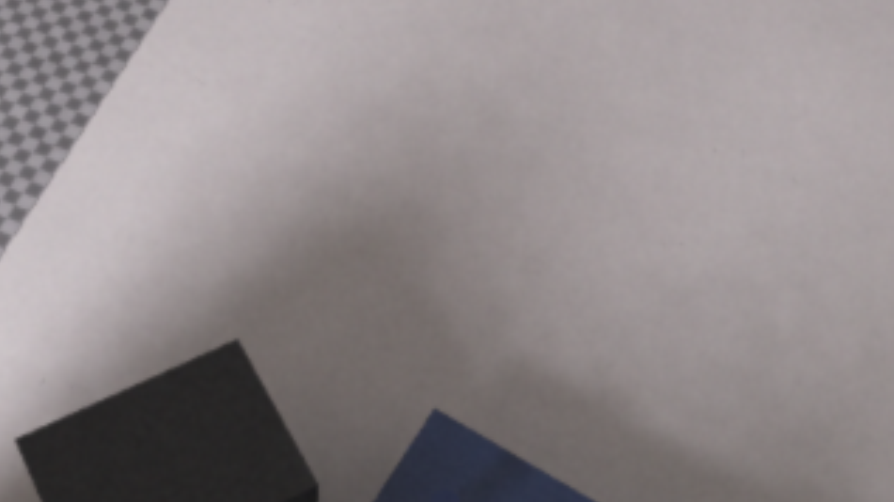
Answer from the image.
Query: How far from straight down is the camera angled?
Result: 32 degrees
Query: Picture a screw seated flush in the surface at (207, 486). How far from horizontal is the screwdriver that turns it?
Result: 90 degrees
